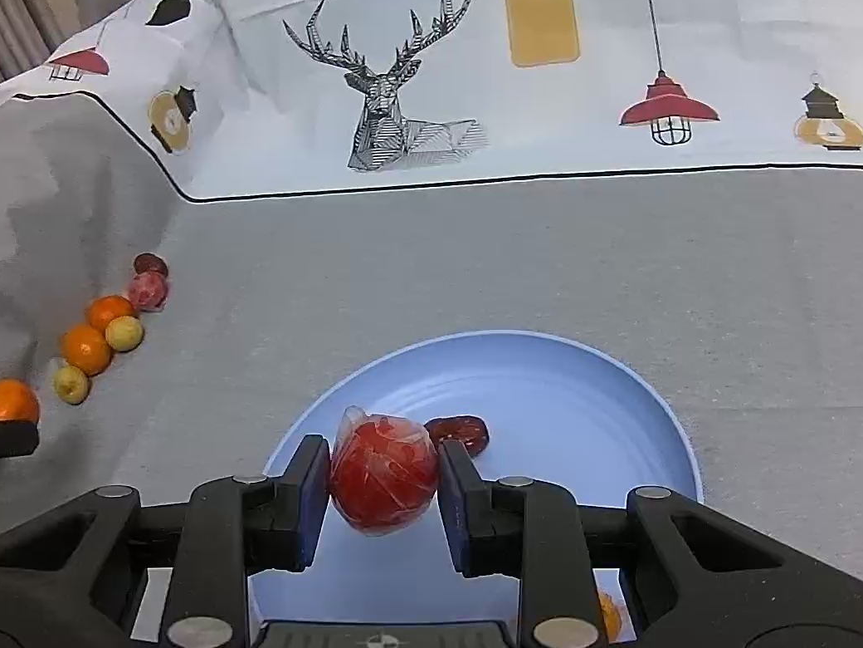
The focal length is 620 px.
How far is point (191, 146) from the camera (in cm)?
56.8
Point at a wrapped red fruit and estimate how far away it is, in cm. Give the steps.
Pixel: (384, 472)
Edge pixels: (369, 534), (397, 416)
Apparent size = √((397 − 369)² + (534 − 416)²) = 121 px
Real size ≈ 2.7 cm
Depth = focal length × real size / apparent size = 620 × 2.7 / 121 = 13.8 cm
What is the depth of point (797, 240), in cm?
32.4
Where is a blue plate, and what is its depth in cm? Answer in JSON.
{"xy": [598, 391], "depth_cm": 28.5}
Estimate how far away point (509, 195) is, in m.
0.439
